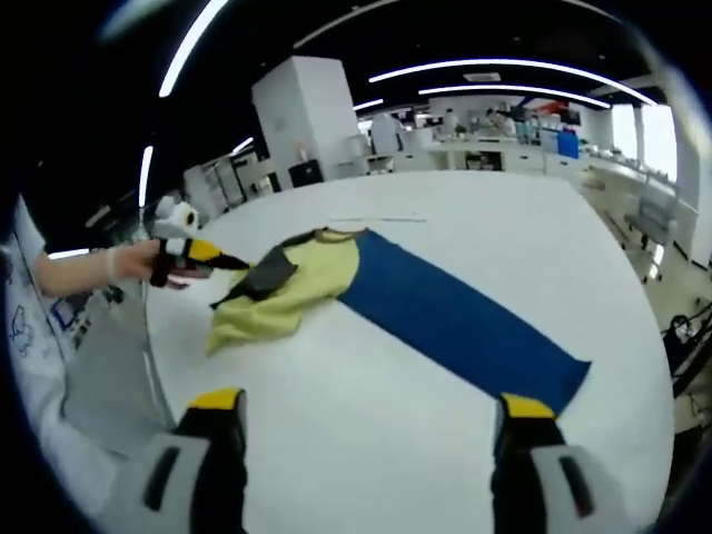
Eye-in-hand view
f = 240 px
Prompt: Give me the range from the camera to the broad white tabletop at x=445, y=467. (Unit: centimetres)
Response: 13.0 centimetres

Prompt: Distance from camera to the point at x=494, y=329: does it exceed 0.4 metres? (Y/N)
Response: N

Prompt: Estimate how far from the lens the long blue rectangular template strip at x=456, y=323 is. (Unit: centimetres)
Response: 24.5 centimetres

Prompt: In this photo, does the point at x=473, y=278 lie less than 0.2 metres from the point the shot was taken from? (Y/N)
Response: N

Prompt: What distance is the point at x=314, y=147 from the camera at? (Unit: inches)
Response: 102.2 inches

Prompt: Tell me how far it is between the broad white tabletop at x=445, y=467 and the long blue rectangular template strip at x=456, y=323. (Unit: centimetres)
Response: 15.6 centimetres

